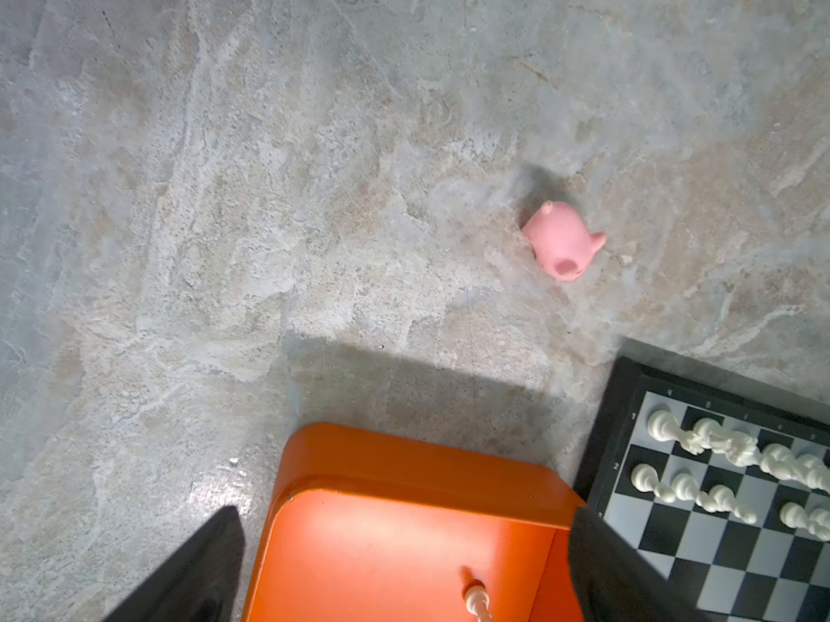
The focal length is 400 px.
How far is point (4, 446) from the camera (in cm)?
20.0
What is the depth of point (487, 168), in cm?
22.9
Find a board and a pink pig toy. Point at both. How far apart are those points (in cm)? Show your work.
Board: pixel (773, 583), depth ~ 28.7 cm
Pink pig toy: pixel (559, 237), depth ~ 21.5 cm
Difference across the image ~ 29.1 cm
Depth difference = 28.7 - 21.5 = 7.2 cm
Straight-line distance = sqrt(difference across the image**2 + depth difference**2) = sqrt(29.1**2 + 7.2**2) = 30.0 cm
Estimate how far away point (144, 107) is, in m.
0.19
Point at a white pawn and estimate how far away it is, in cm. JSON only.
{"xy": [644, 475], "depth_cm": 24.7}
